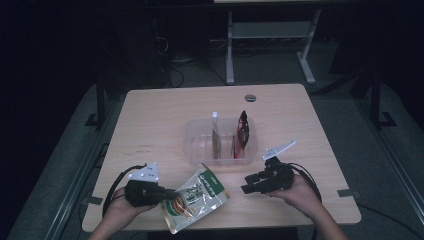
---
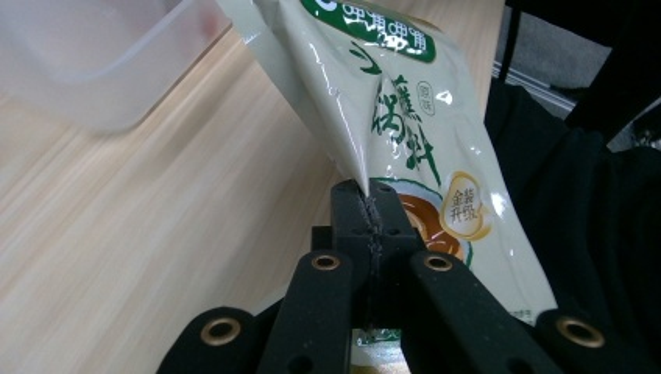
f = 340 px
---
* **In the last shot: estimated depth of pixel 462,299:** 60 millimetres
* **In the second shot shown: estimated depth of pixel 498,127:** 339 millimetres
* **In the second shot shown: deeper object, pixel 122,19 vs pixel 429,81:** Pixel 122,19
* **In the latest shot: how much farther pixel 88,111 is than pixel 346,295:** 99 millimetres
